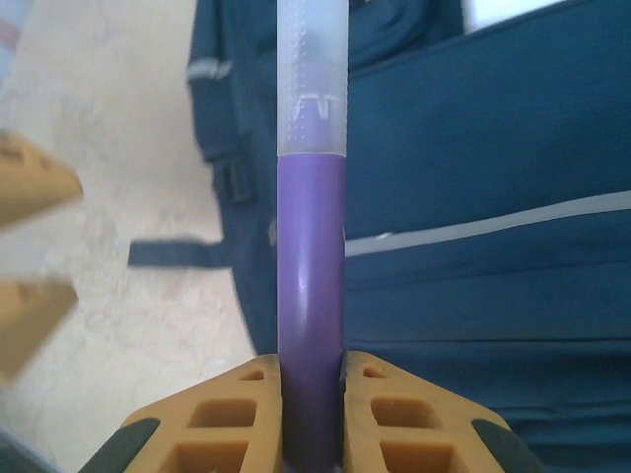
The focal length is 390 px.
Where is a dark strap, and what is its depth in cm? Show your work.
Pixel: (178, 252)
Endpoints: (178, 267), (179, 239)
Apparent span = sqrt((179 - 178)^2 + (267 - 239)^2) = 28 px
True span: about 2.6 cm
Distance = focal length * true span / apparent span = 390 * 2.6 / 28 = 36.2 cm
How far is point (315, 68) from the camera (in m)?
0.076
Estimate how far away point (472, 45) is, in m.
0.198
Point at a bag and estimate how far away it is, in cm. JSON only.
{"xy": [473, 198], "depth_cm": 18.6}
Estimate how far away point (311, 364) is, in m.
0.078
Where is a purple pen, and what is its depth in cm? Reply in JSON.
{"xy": [312, 246], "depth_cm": 7.7}
